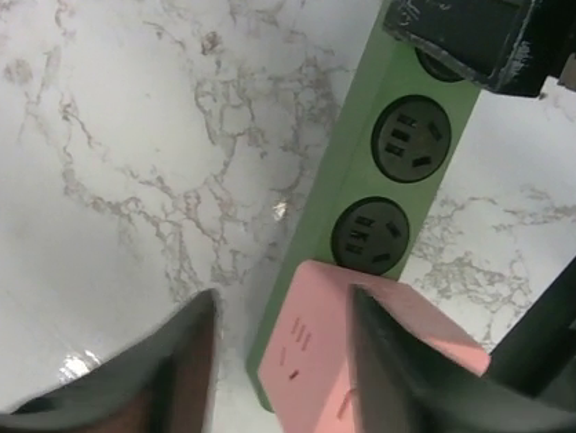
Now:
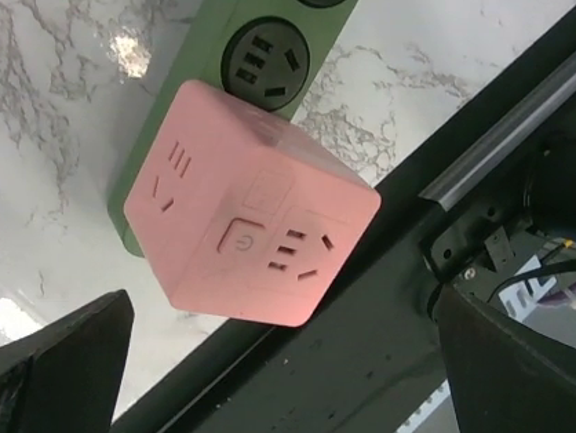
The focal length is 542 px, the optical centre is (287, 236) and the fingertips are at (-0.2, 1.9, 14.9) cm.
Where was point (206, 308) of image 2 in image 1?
out of view
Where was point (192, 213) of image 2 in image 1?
[314, 383]
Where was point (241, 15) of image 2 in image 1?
[344, 201]
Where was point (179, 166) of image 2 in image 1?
[301, 340]
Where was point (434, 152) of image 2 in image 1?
out of view
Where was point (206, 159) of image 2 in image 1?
[322, 334]
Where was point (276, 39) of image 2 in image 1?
[376, 215]
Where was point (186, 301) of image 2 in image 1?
out of view
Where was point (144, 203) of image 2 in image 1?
[274, 370]
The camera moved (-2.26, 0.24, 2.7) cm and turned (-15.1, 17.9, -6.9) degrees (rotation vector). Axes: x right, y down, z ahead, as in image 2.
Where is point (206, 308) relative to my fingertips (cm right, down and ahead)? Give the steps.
Same point in image 1: out of view, so can't triangulate
Estimated depth ≈ 17.2 cm
Right of the camera = (x - centre x) * depth / focal length = (206 - 287) * 17.2 / 542 = -2.6 cm
Down from the camera = (y - centre y) * depth / focal length = (308 - 236) * 17.2 / 542 = 2.3 cm
From the fingertips = (right, down, depth) - fingertips = (-2.6, 2.3, 17.2) - (-0.2, 1.9, 14.9) = (-2.4, 0.4, 2.3) cm
Between the fingers? no
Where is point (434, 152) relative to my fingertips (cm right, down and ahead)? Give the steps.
Same point in image 1: out of view, so can't triangulate
Estimated depth ≈ 32.7 cm
Right of the camera = (x - centre x) * depth / focal length = (434 - 287) * 32.7 / 542 = 8.9 cm
Down from the camera = (y - centre y) * depth / focal length = (152 - 236) * 32.7 / 542 = -5.1 cm
From the fingertips = (right, down, depth) - fingertips = (8.9, -5.1, 32.7) - (-0.2, 1.9, 14.9) = (9.1, -7.0, 17.8) cm
Between the fingers? no
